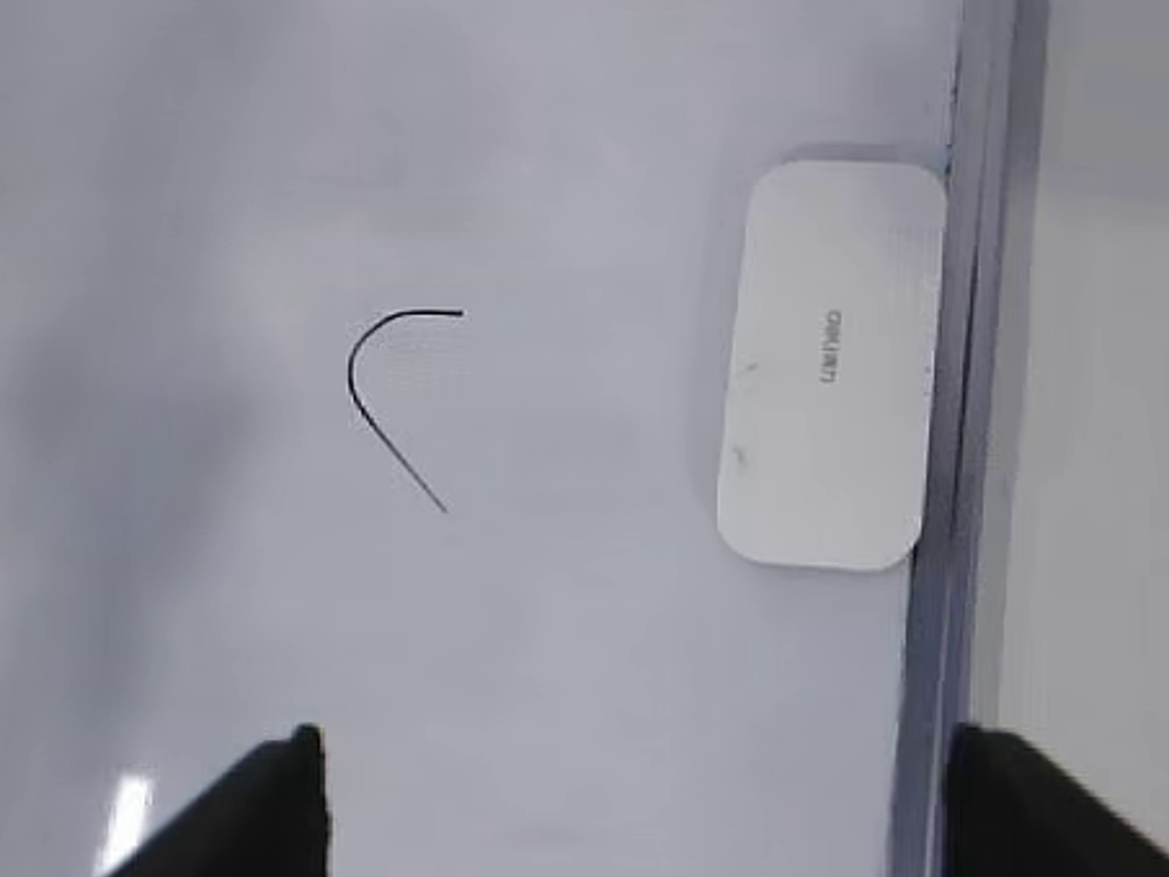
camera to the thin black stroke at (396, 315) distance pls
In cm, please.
Somewhere near 44.4 cm.
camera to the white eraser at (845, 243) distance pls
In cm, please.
Somewhere near 39.2 cm.
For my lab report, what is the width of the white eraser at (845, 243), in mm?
Looks like 60 mm.
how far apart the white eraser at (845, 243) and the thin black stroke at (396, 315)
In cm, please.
15.8 cm
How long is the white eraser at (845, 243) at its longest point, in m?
About 0.130 m, I think.
